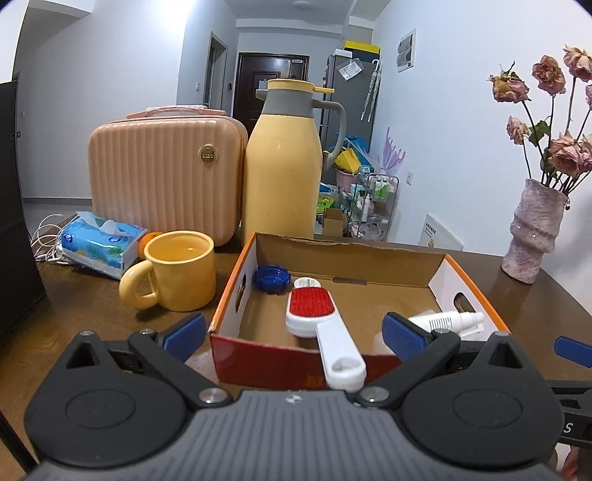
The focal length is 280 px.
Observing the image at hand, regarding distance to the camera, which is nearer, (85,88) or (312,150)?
(312,150)

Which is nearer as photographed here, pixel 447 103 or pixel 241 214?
pixel 241 214

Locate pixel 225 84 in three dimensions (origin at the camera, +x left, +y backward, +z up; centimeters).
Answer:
(105.1, -359.1, 245.3)

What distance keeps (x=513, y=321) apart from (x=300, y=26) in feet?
15.426

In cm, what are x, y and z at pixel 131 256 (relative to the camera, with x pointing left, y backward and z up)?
(26.3, -39.2, -1.6)

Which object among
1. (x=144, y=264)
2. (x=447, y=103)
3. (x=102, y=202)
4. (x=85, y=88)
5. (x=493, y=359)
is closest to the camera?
(x=493, y=359)

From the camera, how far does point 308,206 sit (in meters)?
0.483

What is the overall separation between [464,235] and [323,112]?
2195mm

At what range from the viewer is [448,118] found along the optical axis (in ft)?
4.111

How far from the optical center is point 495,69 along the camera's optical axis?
2.545 feet

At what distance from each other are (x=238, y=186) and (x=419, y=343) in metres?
0.413

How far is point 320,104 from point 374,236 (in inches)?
72.74

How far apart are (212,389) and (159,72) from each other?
2923 mm

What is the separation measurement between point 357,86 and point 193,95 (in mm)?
1796

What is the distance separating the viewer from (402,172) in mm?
1900

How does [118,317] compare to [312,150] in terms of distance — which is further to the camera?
[312,150]

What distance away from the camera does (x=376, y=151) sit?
2562mm

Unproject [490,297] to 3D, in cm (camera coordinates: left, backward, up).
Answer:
(-38.7, -44.1, -10.1)

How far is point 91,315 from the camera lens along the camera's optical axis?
295 mm

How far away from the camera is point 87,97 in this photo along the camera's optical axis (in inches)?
81.08

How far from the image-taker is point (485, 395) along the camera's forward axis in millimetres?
49

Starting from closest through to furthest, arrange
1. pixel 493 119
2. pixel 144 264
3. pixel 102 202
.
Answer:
pixel 144 264 < pixel 102 202 < pixel 493 119

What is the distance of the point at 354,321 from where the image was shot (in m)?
0.364
